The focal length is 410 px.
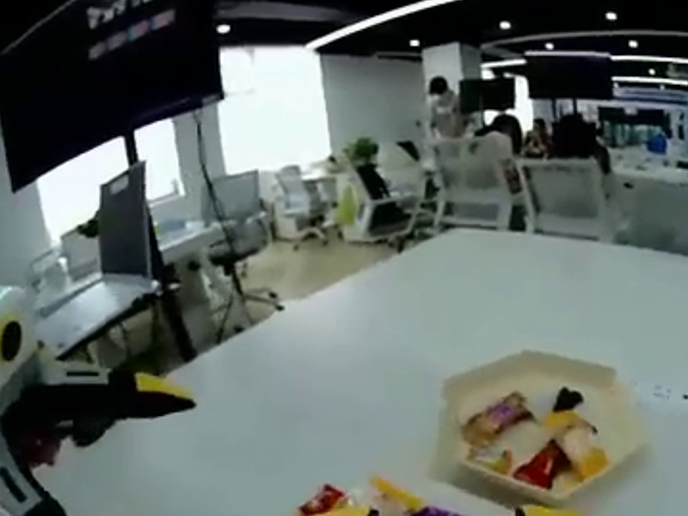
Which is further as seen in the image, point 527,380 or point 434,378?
point 434,378

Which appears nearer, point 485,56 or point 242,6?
point 242,6

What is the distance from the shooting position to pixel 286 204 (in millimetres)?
4719

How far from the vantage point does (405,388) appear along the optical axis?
46.6 cm

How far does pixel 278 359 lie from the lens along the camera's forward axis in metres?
0.60

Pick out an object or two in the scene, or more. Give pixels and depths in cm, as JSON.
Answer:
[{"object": "tray", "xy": [608, 422], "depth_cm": 31.3}]

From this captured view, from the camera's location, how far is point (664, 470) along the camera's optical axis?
0.24m

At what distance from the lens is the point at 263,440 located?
1.392ft

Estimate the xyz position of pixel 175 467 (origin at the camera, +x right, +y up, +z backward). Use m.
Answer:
(-0.211, -0.225, -0.400)

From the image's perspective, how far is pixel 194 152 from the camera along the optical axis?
4.69m

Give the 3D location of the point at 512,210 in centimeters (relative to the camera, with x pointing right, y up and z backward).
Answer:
(89.9, 28.0, -206.4)

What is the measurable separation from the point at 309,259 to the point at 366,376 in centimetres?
356.1

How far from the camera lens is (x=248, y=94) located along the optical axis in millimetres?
5026

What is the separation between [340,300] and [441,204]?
179.5 centimetres

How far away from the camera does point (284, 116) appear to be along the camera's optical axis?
5.39 meters

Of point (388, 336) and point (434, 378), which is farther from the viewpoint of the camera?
point (388, 336)

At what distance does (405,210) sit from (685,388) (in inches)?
96.17

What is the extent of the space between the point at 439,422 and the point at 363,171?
2.23 m
